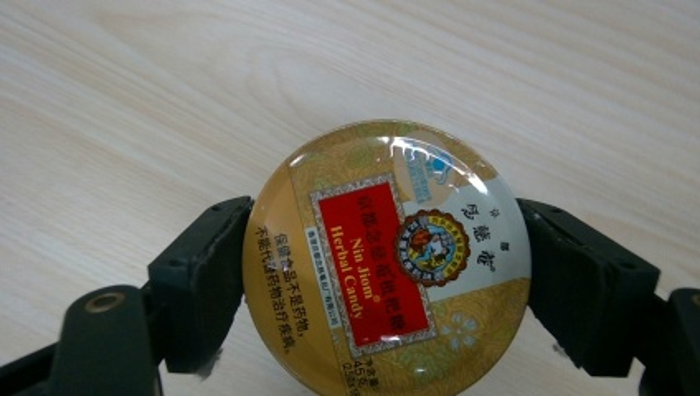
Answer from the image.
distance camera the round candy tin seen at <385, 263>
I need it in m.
around 0.078 metres
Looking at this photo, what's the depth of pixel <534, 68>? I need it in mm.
around 168 millimetres
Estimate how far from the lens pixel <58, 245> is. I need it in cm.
around 15.4 centimetres
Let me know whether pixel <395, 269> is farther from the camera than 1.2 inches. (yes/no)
yes
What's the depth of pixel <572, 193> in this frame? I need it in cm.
around 15.9 centimetres
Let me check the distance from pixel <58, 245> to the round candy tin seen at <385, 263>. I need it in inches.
around 6.0 inches
